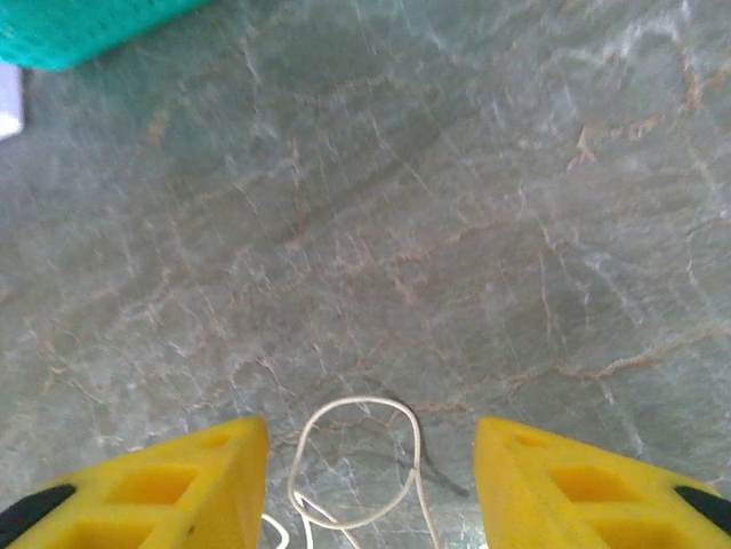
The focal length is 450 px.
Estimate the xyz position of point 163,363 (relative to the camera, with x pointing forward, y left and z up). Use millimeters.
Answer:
(214, 99, -45)

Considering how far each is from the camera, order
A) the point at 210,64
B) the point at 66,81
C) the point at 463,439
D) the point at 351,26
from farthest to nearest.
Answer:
the point at 66,81
the point at 210,64
the point at 351,26
the point at 463,439

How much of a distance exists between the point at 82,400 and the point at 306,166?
181 millimetres

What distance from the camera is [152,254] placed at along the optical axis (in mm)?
219

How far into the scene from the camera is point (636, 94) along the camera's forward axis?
133mm

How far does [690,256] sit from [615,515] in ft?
0.33

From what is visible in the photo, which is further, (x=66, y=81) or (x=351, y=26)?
(x=66, y=81)

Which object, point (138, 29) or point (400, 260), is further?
point (138, 29)

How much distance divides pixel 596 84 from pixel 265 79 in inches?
5.10

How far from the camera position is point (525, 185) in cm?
14.6

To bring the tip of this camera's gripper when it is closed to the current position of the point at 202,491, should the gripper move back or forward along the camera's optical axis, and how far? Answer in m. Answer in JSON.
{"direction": "back", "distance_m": 0.031}

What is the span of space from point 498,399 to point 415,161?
8.8 centimetres

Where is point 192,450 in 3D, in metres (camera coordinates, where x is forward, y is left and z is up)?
(0.075, 0.030, -0.030)

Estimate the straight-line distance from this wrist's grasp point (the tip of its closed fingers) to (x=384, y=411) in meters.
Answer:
0.07

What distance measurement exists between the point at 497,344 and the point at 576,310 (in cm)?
2.7

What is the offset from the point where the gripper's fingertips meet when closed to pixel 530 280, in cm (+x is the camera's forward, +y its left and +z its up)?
(5.2, -5.2, 3.2)

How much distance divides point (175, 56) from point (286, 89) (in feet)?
0.23

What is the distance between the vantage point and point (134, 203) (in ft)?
0.74

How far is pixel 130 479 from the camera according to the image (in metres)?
0.07

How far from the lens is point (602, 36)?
0.450 ft

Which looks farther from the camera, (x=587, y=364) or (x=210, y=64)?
(x=210, y=64)

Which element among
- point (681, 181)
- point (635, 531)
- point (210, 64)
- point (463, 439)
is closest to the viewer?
point (635, 531)

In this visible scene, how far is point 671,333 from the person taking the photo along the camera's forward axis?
0.423 feet

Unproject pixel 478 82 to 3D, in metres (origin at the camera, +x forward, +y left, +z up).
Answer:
(0.153, -0.037, 0.065)

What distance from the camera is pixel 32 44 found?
205 mm

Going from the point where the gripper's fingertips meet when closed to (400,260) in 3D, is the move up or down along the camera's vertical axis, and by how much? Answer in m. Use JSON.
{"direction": "up", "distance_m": 0.039}

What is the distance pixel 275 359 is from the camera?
0.19 meters
